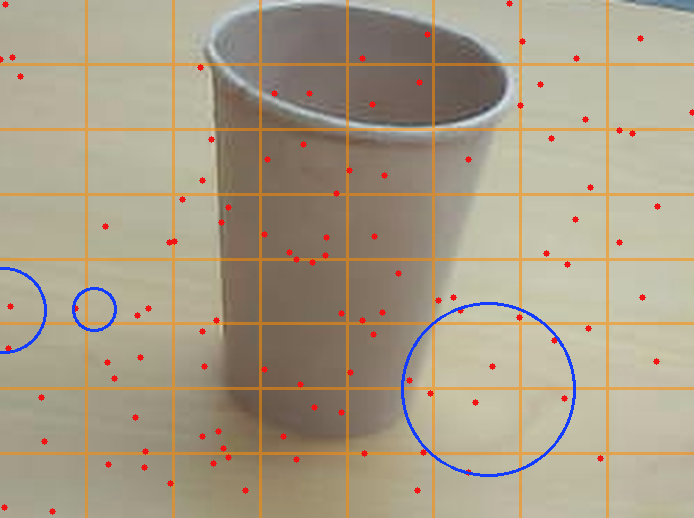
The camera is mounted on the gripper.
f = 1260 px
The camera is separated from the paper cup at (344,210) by 28.6 centimeters.
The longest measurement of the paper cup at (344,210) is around 10.9 centimeters.
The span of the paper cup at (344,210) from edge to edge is 6.0 centimeters.
